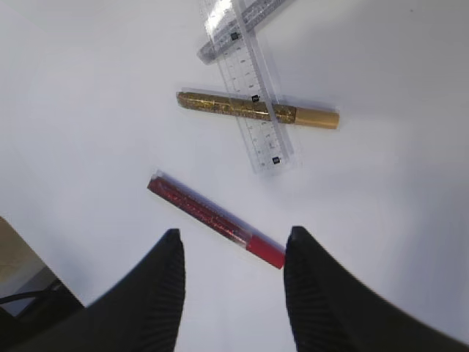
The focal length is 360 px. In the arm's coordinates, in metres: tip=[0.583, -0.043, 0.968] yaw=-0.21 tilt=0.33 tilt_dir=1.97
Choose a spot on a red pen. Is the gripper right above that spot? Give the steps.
Red pen: at (216, 218)
Going straight down, the gripper lands at: (269, 160)
Error right in the picture: about -0.043 m
Error up in the picture: about -0.048 m
Picture right, in the arm's axes = (cos(yaw), sin(yaw)) = (cos(-0.21), sin(-0.21)) = (0.978, -0.208)
Picture up, in the arm's axes = (-sin(yaw), cos(yaw)) = (0.208, 0.978)
Move = error right * picture right + error up * picture up = -0.043 * (0.978, -0.208) + (-0.048) * (0.208, 0.978) = (-0.052, -0.038) m
Goal = tip + move = (0.583, -0.043) + (-0.052, -0.038) = (0.531, -0.081) m
Length of the move = sqrt((-0.052)^2 + (-0.038)^2) = 0.064 m
Lined up (within 0.02 m)? 0.064 >= 0.02, so no
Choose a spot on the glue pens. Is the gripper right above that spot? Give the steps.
Glue pens: at (256, 110)
Going straight down, the gripper lands at: (269, 160)
Error right in the picture: about -0.011 m
Error up in the picture: about 0.041 m
Picture right, in the arm's axes = (cos(yaw), sin(yaw)) = (cos(-0.21), sin(-0.21)) = (0.978, -0.208)
Picture up, in the arm's axes = (-sin(yaw), cos(yaw)) = (0.208, 0.978)
Move = error right * picture right + error up * picture up = -0.011 * (0.978, -0.208) + 0.041 * (0.208, 0.978) = (-0.002, 0.042) m
Goal = tip + move = (0.583, -0.043) + (-0.002, 0.042) = (0.581, -0.001) m
Length of the move = sqrt((-0.002)^2 + 0.042^2) = 0.042 m
Lined up (within 0.02 m)? 0.042 >= 0.02, so no
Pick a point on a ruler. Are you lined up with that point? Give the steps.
Ruler: at (249, 81)
Going straight down, the gripper lands at: (269, 160)
Error right in the picture: about -0.018 m
Error up in the picture: about 0.063 m
Picture right, in the arm's axes = (cos(yaw), sin(yaw)) = (cos(-0.21), sin(-0.21)) = (0.978, -0.208)
Picture up, in the arm's axes = (-sin(yaw), cos(yaw)) = (0.208, 0.978)
Move = error right * picture right + error up * picture up = -0.018 * (0.978, -0.208) + 0.063 * (0.208, 0.978) = (-0.004, 0.065) m
Goal = tip + move = (0.583, -0.043) + (-0.004, 0.065) = (0.579, 0.022) m
Length of the move = sqrt((-0.004)^2 + 0.065^2) = 0.065 m
Lined up (within 0.02 m)? 0.065 >= 0.02, so no
